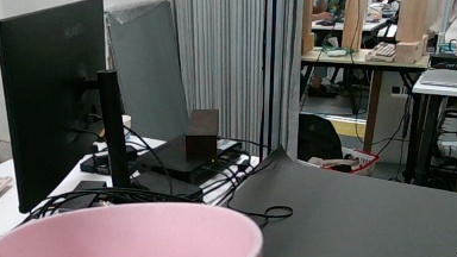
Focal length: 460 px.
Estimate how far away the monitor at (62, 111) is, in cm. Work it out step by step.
Actual size ≈ 30.9 cm
Opposite edges: (48, 9), (70, 169)
Apparent size = √((70 − 48)² + (169 − 9)²) = 162 px
Distance from the camera = focal length × actual size ÷ apparent size = 460 × 30.9 ÷ 162 = 87.7 cm
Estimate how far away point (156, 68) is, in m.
2.546
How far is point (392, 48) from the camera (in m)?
2.506
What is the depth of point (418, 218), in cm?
97.6
